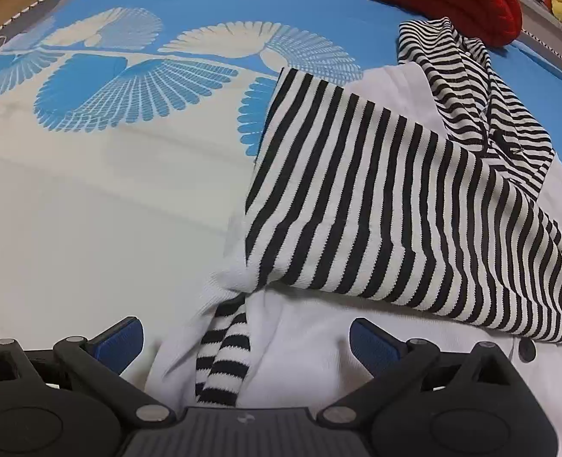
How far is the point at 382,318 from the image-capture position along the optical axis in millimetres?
191

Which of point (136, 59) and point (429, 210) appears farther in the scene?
point (136, 59)

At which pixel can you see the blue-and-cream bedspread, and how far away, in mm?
(85, 196), 229 mm

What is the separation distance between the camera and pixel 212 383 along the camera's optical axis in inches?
5.64

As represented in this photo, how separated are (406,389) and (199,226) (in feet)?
0.604

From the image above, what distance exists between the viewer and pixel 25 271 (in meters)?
0.189

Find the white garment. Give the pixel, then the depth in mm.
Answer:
(300,359), 183 mm

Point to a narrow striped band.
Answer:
(224, 363)

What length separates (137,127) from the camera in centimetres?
27.3

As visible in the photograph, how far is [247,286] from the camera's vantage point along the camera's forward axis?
17.7cm

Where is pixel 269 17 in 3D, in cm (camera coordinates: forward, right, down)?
(42.8, -0.9, -33.3)

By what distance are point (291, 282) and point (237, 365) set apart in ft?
0.185

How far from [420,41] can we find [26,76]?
59.8cm

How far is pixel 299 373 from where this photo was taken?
178 mm

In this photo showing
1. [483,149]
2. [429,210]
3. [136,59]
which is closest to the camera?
[429,210]

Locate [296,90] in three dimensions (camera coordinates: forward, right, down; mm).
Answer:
(263, 16, -121)

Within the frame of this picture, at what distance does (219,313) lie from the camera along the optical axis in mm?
175

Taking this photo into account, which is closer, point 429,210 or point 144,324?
point 144,324

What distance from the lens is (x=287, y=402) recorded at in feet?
0.554

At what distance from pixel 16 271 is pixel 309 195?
23.6 cm
